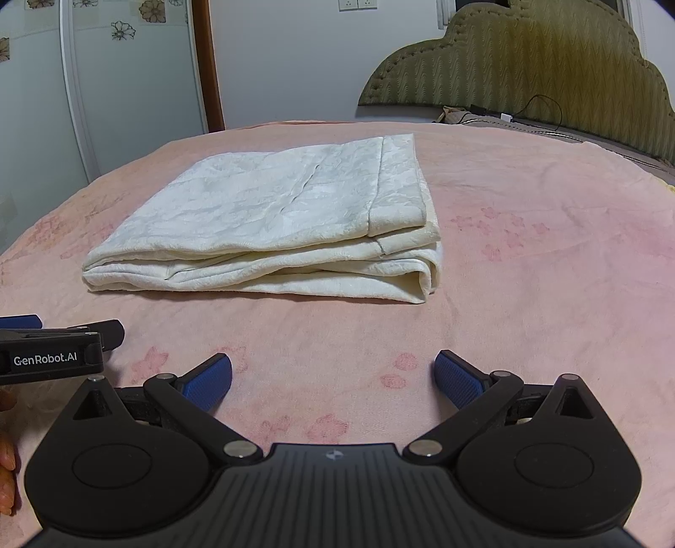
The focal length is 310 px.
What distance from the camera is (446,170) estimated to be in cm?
36.4

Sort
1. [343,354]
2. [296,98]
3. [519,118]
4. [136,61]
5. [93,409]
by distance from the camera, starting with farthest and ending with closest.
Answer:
[296,98]
[519,118]
[136,61]
[343,354]
[93,409]

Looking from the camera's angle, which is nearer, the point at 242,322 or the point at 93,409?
the point at 93,409

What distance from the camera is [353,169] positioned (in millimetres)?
264

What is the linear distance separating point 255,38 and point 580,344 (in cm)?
166.5

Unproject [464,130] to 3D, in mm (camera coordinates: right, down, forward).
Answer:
(270, -320, 571)

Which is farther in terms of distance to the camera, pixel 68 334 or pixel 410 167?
pixel 410 167

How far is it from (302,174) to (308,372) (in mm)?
204

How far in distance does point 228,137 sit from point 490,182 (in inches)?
20.93

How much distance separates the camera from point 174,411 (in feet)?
0.223

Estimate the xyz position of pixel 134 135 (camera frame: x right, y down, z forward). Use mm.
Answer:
(-764, -559, 926)

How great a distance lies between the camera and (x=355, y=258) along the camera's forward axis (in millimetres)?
178

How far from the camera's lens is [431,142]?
0.485 meters

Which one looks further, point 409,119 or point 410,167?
point 409,119

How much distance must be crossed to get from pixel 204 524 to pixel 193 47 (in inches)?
68.91

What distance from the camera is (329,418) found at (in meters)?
0.125

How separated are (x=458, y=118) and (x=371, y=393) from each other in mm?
1170

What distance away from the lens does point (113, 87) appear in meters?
0.750

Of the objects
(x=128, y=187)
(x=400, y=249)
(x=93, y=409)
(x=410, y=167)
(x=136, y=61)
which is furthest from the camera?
(x=136, y=61)

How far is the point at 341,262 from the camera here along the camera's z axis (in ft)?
0.596

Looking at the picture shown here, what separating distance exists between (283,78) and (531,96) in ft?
3.794

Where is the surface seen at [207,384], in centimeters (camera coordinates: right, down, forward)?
(-4.7, 3.8, 10.6)

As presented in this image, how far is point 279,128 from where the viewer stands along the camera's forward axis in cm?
62.5
